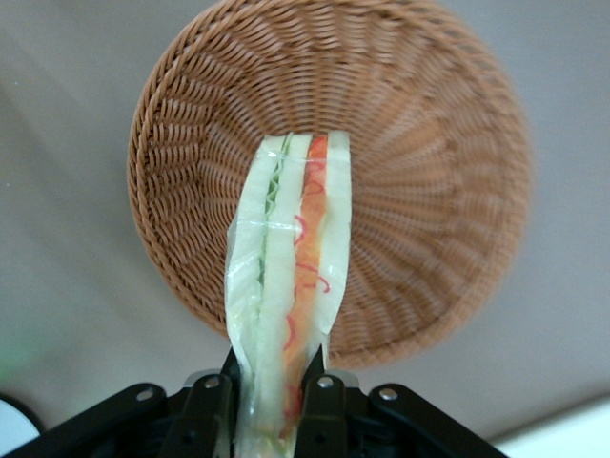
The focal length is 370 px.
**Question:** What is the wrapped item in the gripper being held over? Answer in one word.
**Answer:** Basket

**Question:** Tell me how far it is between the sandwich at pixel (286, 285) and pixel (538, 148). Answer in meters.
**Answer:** 0.248 m

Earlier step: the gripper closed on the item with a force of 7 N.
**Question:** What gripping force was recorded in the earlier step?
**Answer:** 7 N

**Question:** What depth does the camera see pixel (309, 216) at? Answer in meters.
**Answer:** 0.152 m

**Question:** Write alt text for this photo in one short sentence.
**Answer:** A black robot gripper holds a wrapped sandwich over a round wicker basket.

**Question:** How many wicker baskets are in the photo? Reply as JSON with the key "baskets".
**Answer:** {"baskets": 1}

